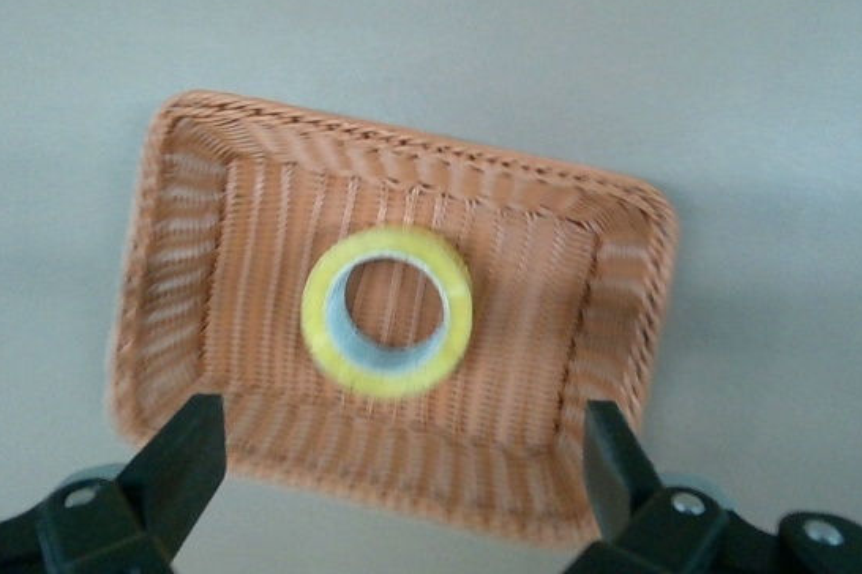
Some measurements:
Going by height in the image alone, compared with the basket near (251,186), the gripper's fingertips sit lower.
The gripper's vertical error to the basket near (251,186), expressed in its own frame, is 4.8 centimeters up.
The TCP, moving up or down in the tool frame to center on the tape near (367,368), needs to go 7.2 centimeters down.
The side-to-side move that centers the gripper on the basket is 13.2 centimeters to the left.
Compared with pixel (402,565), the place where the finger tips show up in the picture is higher.
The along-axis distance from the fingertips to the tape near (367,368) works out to 24.4 centimeters.
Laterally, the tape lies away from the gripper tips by 4.2 centimeters to the left.
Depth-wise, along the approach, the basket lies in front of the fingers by 29.1 centimeters.
